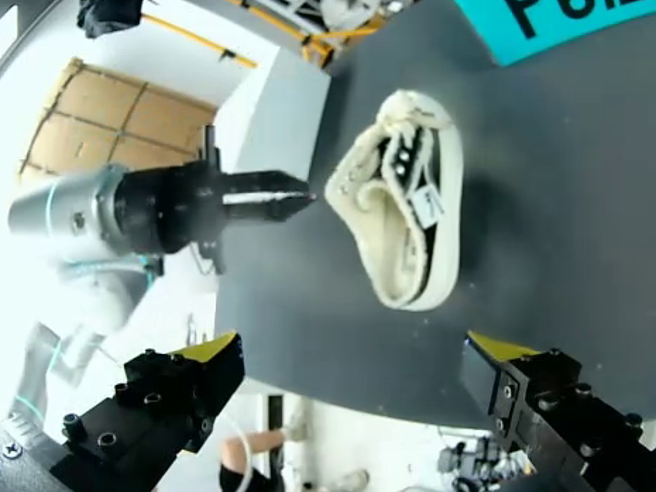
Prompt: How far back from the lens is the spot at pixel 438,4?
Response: Somewhere near 37.1 cm.

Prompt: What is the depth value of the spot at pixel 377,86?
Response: About 44.8 cm from the camera.

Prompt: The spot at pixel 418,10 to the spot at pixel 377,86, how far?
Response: Best guess: 19.2 cm.

